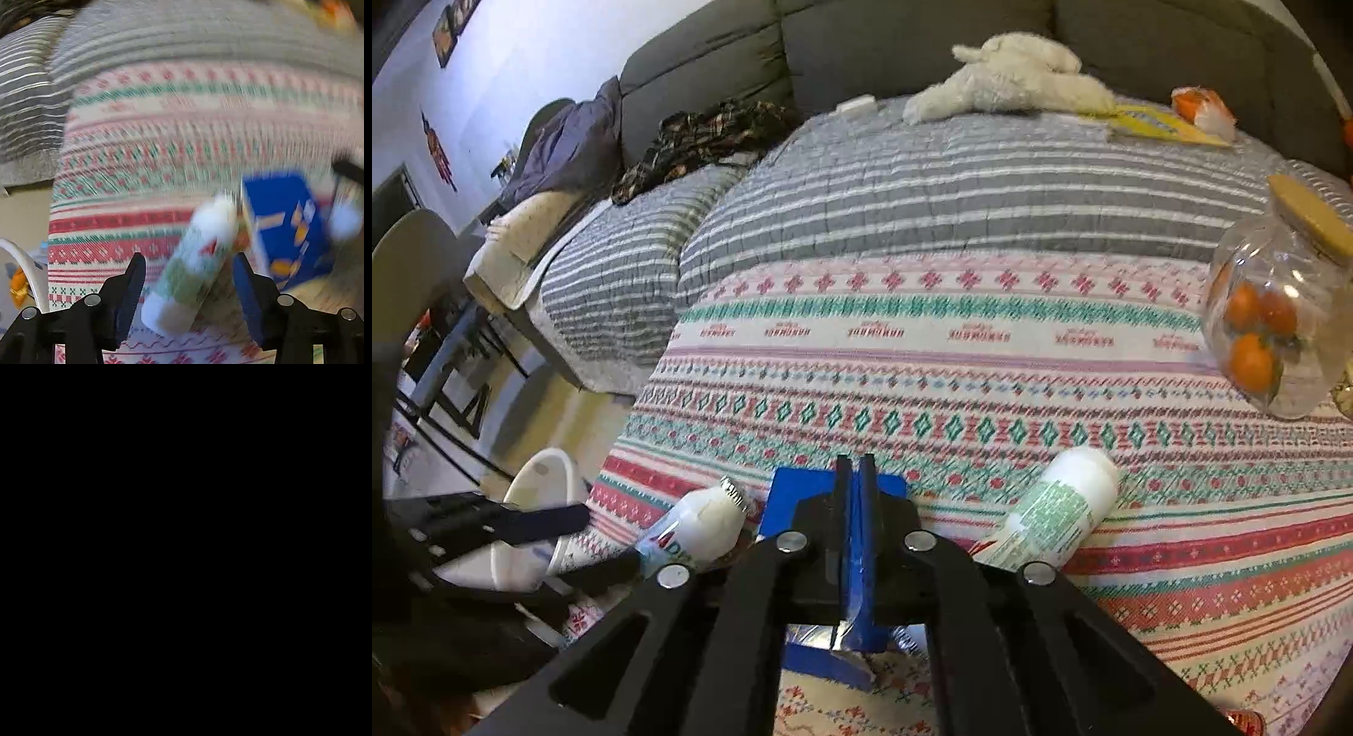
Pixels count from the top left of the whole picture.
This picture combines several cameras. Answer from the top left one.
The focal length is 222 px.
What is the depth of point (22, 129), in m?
0.30
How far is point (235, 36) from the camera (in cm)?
26.1
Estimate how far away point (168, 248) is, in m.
0.18
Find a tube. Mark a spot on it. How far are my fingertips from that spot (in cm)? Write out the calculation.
Where the fingertips would meet: pixel (190, 262), depth ≈ 13.1 cm
Tube: pixel (194, 267), depth ≈ 14.4 cm
Ahead = object depth - fingertip depth = 14.4 - 13.1 = 1.3 cm
Right of the fingertips ≈ 0.3 cm
Down from the fingertips ≈ 0.7 cm
Total distance = √(ahead² + right² + down²) = √(1.3² + 0.3² + 0.7²) = 1.5 cm
